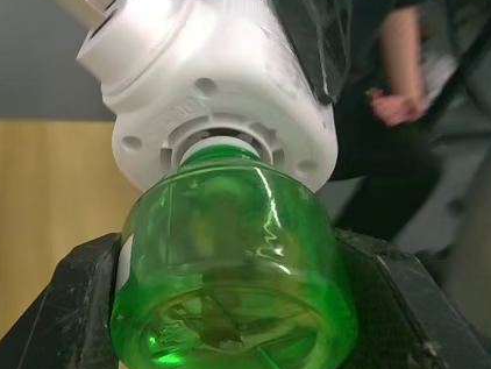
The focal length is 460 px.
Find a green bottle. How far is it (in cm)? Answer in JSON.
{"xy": [234, 306], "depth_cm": 7.1}
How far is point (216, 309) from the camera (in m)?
0.07
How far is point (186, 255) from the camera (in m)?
0.07
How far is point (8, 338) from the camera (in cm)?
6.5
